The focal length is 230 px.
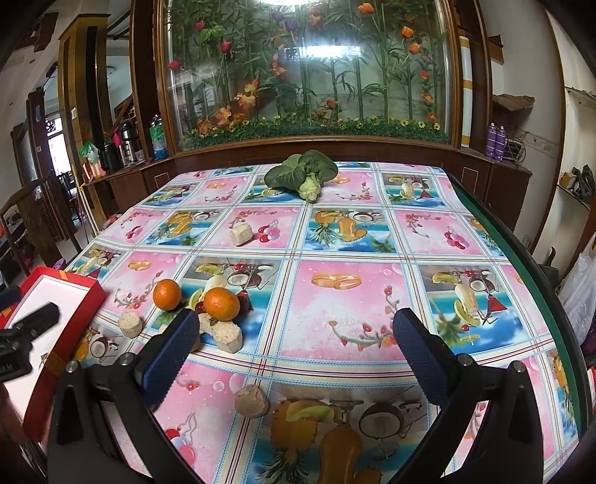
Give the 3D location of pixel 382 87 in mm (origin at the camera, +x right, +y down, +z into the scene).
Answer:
(497, -905, 1014)

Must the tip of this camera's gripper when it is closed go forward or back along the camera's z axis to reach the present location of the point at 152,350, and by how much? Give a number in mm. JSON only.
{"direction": "back", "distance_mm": 62}

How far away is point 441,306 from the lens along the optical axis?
0.20m

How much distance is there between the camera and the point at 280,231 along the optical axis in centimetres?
34.1

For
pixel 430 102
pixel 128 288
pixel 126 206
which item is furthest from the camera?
pixel 126 206

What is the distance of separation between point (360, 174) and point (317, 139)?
30.96 inches

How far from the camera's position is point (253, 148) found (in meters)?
1.23

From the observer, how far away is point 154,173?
1.28 metres

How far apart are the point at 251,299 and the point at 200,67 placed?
1.51m

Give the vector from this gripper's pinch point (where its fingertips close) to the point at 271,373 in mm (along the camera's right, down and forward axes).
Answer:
(-21, 67, 35)

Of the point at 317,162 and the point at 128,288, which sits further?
the point at 317,162

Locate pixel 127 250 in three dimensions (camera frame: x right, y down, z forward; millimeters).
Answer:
(-306, 10, 335)

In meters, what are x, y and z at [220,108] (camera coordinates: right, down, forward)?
(-0.457, -0.832, 1.162)

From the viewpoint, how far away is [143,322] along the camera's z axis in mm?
207

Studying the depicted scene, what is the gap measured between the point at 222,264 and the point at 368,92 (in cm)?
128.2

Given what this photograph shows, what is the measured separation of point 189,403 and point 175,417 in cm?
1.9

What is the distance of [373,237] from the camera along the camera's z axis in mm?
312

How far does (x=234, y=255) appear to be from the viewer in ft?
0.98

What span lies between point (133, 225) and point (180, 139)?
1.21 metres

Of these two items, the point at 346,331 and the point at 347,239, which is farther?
the point at 347,239

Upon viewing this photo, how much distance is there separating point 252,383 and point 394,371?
0.12 m

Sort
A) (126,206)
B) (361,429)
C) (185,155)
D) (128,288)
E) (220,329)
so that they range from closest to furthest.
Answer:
(361,429) < (220,329) < (128,288) < (185,155) < (126,206)

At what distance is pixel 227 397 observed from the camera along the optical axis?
14.6cm

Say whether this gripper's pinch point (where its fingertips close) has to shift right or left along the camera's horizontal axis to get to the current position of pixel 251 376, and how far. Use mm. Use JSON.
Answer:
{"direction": "left", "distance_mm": 37}

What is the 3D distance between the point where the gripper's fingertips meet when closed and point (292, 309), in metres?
0.10

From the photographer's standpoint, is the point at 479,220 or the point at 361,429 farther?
the point at 479,220

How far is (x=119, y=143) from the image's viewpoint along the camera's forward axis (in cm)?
131.5
